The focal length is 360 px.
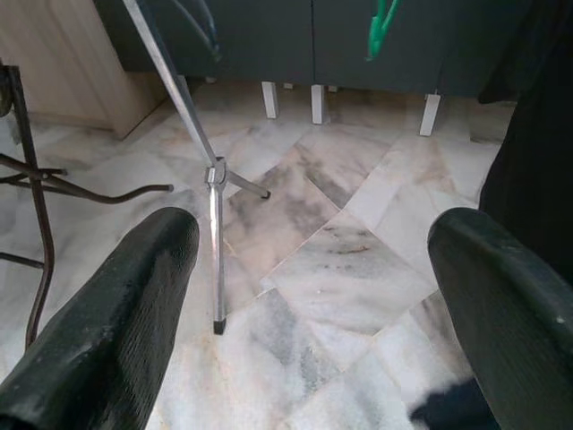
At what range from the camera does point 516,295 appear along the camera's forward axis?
6.8cm

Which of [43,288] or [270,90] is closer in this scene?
[43,288]

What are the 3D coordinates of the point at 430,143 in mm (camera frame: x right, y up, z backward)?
(495, 256, -1245)

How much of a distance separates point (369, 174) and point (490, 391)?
1.128 meters

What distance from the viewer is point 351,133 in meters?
1.321

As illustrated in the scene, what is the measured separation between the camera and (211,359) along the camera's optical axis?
0.804 m

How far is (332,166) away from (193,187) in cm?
46.6

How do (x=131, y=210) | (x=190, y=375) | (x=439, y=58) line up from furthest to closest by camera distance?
(x=131, y=210), (x=439, y=58), (x=190, y=375)

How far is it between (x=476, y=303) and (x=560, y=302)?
0.019 metres

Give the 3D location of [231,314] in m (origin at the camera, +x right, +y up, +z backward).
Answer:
(-0.136, -0.237, -0.876)

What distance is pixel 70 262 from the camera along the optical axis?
3.339 feet

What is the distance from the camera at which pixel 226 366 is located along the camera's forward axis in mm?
792

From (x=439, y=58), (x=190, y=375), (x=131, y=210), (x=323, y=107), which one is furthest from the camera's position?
(x=323, y=107)

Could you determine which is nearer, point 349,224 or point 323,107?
point 349,224

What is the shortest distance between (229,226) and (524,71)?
78.6 cm

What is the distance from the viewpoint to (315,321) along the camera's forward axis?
2.779ft

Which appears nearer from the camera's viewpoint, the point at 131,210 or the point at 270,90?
the point at 131,210

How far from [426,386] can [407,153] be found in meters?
0.756

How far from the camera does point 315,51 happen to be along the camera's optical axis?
1.066m

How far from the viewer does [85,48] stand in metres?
1.185

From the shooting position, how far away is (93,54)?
121.6cm

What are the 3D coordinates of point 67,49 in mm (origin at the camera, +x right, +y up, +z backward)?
(-718, 548, -1160)

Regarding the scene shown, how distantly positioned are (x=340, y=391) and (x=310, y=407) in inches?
2.73
